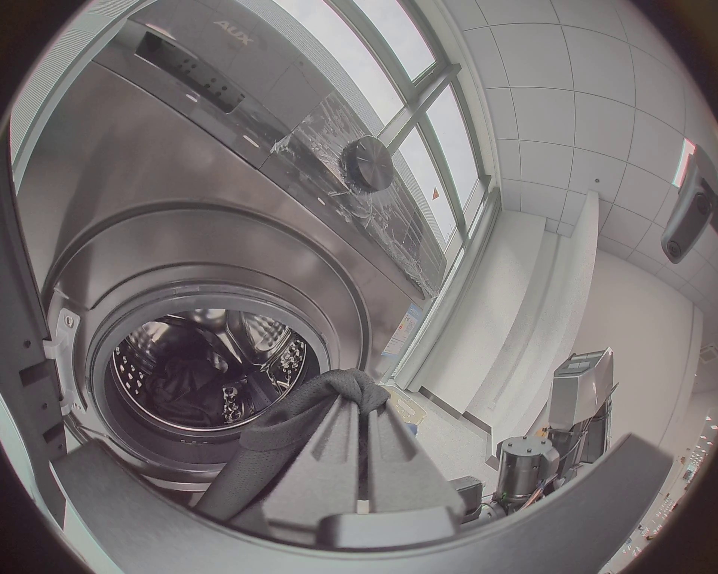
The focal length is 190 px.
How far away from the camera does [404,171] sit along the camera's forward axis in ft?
4.06

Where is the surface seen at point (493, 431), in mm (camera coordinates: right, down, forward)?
(1566, 1693, 1643)

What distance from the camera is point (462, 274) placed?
210.5 centimetres

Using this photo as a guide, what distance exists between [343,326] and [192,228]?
0.688 ft

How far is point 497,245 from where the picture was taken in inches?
86.92

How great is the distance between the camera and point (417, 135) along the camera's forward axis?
1184 millimetres

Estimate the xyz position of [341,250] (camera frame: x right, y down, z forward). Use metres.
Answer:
(-0.018, -0.040, 0.213)

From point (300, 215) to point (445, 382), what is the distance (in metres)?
2.44

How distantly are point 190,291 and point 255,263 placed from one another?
2.44 inches

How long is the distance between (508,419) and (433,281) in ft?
8.54

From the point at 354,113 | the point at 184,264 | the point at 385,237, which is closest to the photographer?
the point at 184,264

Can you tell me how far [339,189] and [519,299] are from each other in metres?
2.60

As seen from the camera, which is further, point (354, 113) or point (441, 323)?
point (441, 323)

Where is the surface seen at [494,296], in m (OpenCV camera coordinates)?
(1.635, 0.117, 2.059)

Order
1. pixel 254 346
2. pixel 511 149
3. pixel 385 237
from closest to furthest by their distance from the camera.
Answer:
pixel 385 237 → pixel 254 346 → pixel 511 149

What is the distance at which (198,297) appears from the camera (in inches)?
5.31

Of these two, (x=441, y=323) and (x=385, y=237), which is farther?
(x=441, y=323)

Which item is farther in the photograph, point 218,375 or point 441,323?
point 441,323

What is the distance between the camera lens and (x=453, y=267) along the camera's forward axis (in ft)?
7.05

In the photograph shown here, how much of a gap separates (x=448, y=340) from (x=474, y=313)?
18.09 inches

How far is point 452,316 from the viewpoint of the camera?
84.55 inches

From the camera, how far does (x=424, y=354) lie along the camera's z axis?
2.01 metres

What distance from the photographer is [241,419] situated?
0.30m
